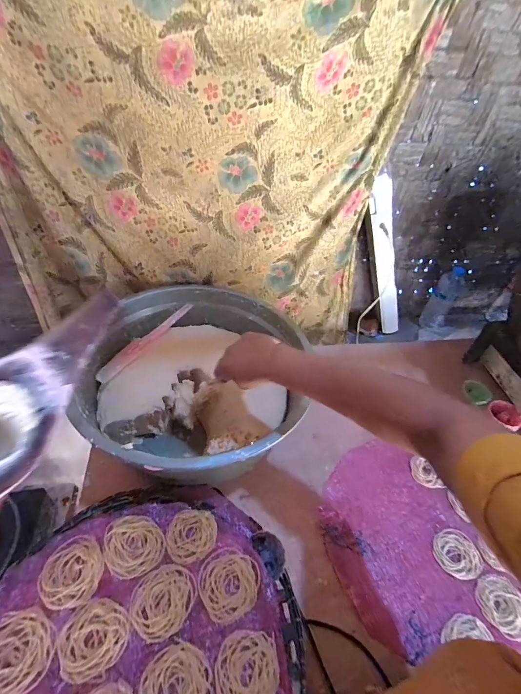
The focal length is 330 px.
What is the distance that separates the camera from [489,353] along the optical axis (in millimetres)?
808

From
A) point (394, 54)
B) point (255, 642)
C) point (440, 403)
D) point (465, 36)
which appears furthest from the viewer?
point (465, 36)

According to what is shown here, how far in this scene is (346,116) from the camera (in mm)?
580

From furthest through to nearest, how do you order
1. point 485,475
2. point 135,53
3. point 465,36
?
point 465,36 → point 135,53 → point 485,475

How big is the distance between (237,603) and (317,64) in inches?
30.29

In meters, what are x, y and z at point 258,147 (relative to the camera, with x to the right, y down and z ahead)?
(-0.003, -0.353, 0.593)

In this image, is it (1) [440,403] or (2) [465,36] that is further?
(2) [465,36]

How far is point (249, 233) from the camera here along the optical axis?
2.296ft

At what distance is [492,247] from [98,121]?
1.06 metres

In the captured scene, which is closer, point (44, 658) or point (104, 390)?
point (44, 658)

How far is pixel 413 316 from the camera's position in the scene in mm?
1114

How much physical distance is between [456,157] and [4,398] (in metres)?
0.97

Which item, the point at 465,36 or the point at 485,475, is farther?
the point at 465,36

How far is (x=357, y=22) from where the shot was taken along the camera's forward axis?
49.4 centimetres

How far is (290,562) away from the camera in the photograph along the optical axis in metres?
0.52

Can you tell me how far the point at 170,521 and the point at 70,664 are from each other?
0.559 ft

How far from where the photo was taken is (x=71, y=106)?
511 mm

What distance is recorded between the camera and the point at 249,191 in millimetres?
645

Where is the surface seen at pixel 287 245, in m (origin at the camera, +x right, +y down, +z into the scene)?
(0.060, -0.227, 0.747)

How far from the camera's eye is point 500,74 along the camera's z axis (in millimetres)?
668

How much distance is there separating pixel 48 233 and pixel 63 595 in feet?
2.00

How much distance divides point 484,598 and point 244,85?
0.87m

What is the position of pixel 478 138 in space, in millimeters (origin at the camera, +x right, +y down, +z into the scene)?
(494, -473, 758)
